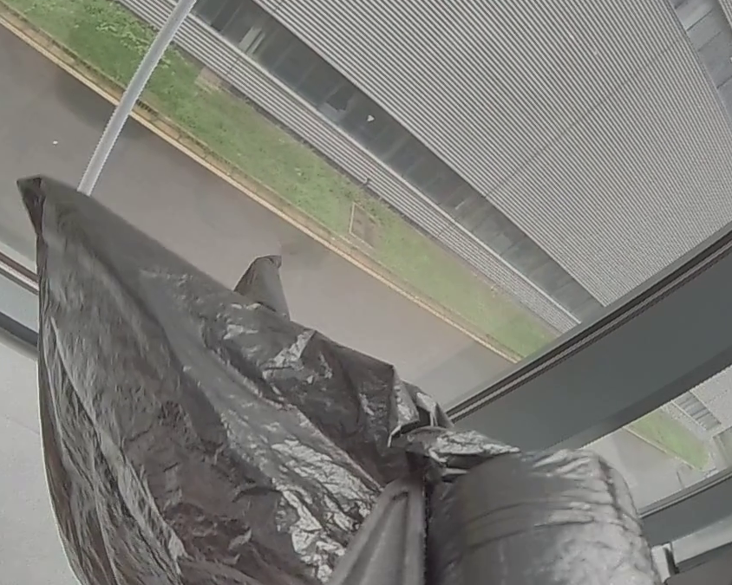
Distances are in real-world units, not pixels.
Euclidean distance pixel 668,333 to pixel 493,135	0.426 m
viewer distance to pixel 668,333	0.602 m
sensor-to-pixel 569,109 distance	0.452 m
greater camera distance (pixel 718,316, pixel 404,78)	pixel 718,316
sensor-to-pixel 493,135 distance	0.482 m
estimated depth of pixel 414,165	0.515 m
